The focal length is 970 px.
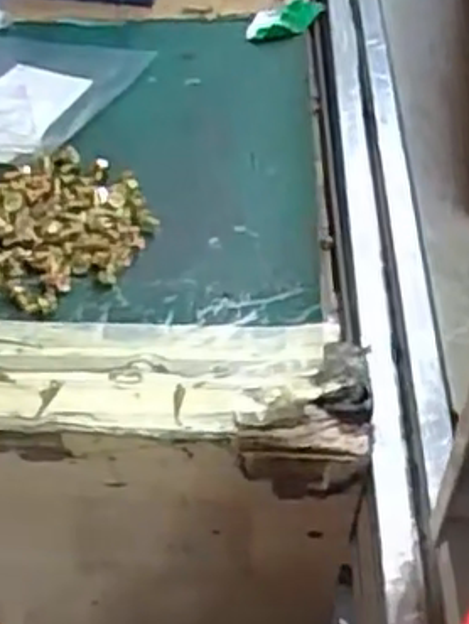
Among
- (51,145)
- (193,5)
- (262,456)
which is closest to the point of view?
(262,456)

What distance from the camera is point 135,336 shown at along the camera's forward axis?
0.487 metres

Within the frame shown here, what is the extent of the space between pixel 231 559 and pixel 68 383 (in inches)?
5.29

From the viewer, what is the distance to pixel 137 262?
53.0 cm

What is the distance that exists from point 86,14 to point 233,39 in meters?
0.122

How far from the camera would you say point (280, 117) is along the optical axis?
2.113 ft

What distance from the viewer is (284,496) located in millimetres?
474

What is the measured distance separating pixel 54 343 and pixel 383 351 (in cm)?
17.0

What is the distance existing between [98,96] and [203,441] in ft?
1.026

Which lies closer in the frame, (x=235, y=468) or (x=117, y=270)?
(x=235, y=468)

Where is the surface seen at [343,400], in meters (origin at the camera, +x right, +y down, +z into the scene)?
(0.050, 0.041, 0.451)

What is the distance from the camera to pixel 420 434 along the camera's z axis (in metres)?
0.483

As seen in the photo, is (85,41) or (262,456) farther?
(85,41)

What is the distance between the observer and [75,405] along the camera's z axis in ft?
1.472

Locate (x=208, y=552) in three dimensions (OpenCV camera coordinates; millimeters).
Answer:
(-14, 127, 506)

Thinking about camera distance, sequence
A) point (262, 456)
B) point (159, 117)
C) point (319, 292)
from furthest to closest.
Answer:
point (159, 117)
point (319, 292)
point (262, 456)

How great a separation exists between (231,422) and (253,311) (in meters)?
0.077

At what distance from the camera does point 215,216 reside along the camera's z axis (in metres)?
0.563

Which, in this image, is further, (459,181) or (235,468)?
(459,181)

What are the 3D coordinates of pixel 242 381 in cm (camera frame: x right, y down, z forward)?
(0.3, 3.4, 46.2)

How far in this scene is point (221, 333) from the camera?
489 millimetres

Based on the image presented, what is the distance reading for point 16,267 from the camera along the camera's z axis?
516 mm

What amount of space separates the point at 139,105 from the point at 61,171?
112mm
